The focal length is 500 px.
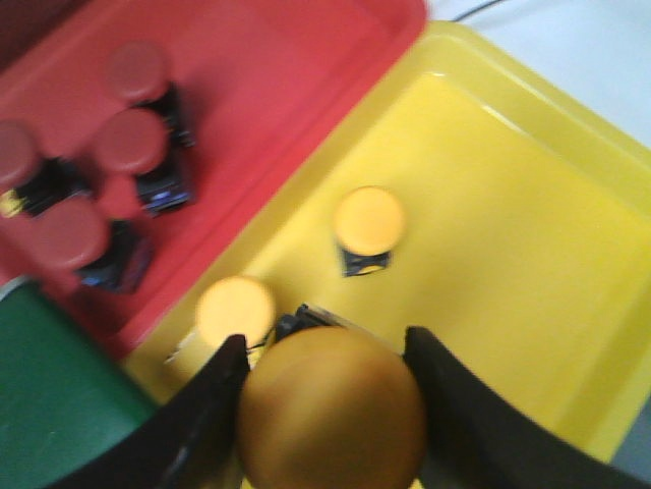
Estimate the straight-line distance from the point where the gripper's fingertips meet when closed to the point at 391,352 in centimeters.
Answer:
2.4

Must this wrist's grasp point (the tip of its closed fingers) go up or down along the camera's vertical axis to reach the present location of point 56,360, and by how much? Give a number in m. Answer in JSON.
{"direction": "down", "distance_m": 0.032}

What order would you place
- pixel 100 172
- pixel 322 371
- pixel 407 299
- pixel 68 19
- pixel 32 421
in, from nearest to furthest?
pixel 322 371
pixel 32 421
pixel 407 299
pixel 100 172
pixel 68 19

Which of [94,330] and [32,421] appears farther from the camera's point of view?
[94,330]

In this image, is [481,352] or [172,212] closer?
[481,352]

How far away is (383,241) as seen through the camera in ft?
0.86

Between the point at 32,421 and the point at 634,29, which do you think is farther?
the point at 634,29

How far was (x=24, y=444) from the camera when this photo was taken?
242 mm

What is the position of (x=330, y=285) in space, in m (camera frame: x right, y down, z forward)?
(0.005, 0.035, 0.326)

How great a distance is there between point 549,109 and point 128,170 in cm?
26.9

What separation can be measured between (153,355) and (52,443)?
0.06 metres

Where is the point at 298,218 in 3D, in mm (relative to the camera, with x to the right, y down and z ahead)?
(-16, -9, 336)

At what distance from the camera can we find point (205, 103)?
0.37 meters

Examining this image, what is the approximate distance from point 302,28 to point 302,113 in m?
0.07

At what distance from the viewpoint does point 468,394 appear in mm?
83

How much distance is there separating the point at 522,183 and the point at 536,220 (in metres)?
0.03

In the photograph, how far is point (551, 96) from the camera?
0.33 meters

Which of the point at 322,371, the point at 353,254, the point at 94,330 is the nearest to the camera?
the point at 322,371

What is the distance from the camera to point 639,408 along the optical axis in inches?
11.07

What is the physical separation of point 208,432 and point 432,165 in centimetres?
30.1

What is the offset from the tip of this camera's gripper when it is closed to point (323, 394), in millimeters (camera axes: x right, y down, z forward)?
(-3, -3, -28)

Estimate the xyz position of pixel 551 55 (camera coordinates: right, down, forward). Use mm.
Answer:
(171, -132, 376)

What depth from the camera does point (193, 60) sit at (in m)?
0.38

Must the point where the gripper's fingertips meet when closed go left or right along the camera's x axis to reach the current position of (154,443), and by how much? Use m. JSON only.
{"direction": "left", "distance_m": 0.027}

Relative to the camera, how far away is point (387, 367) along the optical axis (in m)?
0.09

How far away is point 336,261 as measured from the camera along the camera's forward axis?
1.084 ft

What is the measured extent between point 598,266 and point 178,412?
31.7cm
